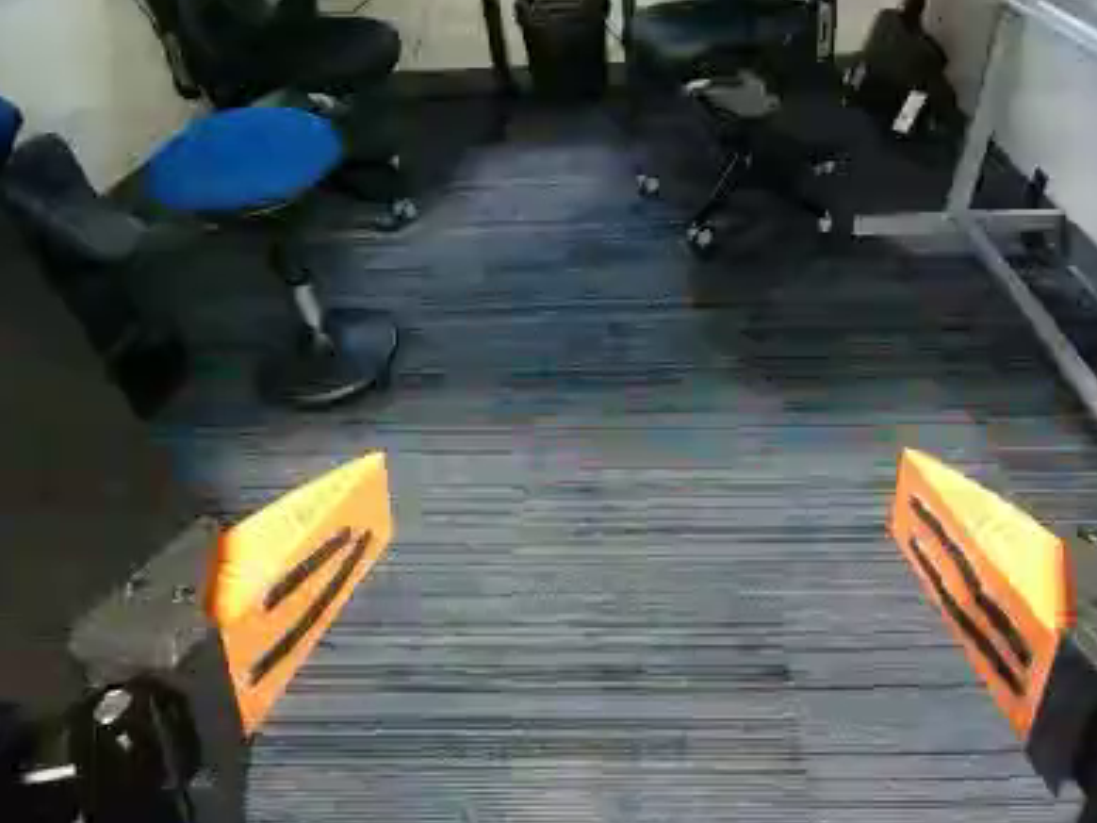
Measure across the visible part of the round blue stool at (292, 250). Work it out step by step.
Real size ~ 59.7 cm
Endpoints: (213, 113), (370, 385)
Apparent size = sqrt((370 - 213)**2 + (385 - 113)**2) = 314 px
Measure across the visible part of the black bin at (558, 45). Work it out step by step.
Real size ~ 30.3 cm
Endpoints: (527, 45), (603, 45)
Apparent size = 603 - 527 = 76 px
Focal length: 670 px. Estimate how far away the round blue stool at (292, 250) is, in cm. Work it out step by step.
Depth = focal length * real size / apparent size = 670 * 59.7 / 314 = 127.4 cm
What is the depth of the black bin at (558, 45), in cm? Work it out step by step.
Depth = focal length * real size / apparent size = 670 * 30.3 / 76 = 267.1 cm
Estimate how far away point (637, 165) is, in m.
2.287
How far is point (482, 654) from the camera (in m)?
1.007
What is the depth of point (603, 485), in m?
1.243
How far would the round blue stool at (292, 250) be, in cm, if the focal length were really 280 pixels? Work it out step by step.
Depth = focal length * real size / apparent size = 280 * 59.7 / 314 = 53.2 cm
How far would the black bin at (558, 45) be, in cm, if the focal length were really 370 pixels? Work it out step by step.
Depth = focal length * real size / apparent size = 370 * 30.3 / 76 = 147.5 cm
